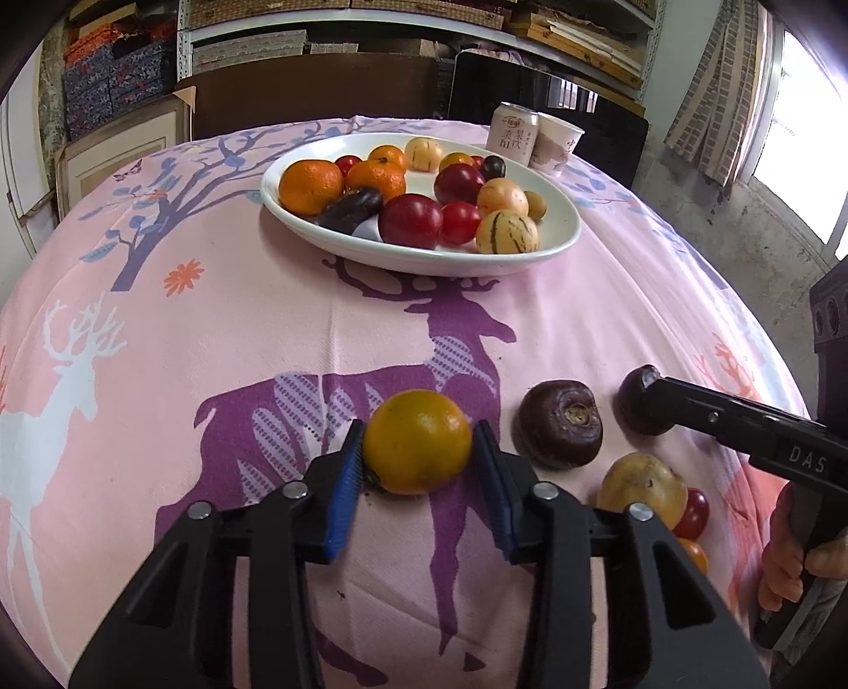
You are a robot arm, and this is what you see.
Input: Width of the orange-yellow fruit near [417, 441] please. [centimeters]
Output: ~3.7cm
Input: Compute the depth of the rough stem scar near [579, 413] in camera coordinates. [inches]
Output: ~5.0in
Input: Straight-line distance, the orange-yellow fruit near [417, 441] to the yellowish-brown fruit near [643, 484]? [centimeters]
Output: ~8.8cm
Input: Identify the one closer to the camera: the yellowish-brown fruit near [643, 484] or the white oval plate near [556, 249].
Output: The yellowish-brown fruit
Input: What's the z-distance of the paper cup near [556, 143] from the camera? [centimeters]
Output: ~35.4cm
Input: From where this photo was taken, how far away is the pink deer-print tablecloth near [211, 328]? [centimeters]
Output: ~15.0cm
